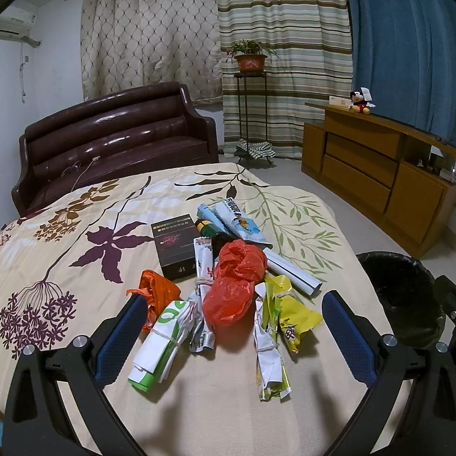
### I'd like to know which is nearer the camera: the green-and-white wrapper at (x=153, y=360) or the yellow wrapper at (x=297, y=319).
The green-and-white wrapper.

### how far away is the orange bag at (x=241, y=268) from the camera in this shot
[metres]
0.17 metres.

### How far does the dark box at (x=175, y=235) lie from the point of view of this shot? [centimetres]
25 centimetres.

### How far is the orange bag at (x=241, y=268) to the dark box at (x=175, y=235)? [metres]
0.11 metres.

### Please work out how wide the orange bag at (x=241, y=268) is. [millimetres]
35 millimetres.

